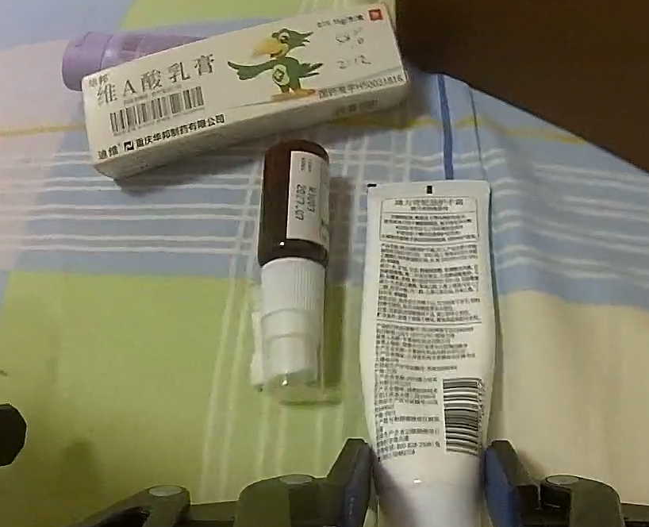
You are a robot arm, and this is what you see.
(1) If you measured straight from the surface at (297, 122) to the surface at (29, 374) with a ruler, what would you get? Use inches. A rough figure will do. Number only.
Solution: 6
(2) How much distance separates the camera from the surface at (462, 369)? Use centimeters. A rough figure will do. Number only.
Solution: 15
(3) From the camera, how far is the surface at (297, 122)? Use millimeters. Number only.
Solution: 234
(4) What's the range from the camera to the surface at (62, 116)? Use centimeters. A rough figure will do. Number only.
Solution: 27
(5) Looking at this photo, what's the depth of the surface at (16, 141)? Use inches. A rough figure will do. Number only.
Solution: 11
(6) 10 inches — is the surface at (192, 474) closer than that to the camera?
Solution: yes
